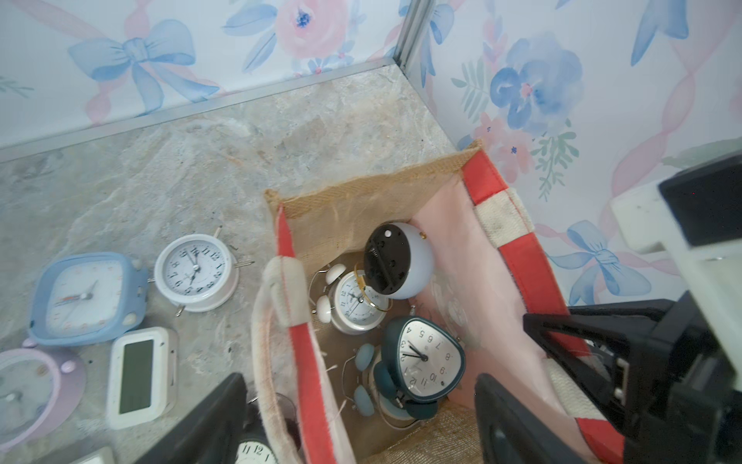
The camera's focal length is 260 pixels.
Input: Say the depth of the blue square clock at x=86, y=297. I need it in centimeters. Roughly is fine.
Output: 28 centimeters
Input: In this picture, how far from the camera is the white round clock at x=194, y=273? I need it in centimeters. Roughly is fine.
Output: 32 centimeters
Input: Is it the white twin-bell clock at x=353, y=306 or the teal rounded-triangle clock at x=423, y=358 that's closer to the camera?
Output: the teal rounded-triangle clock
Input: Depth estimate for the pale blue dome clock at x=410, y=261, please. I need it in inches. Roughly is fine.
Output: 11 inches
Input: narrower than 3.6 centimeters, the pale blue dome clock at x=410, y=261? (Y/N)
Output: N
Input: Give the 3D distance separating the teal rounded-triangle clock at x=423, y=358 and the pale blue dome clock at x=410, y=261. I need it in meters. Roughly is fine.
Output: 0.10 meters
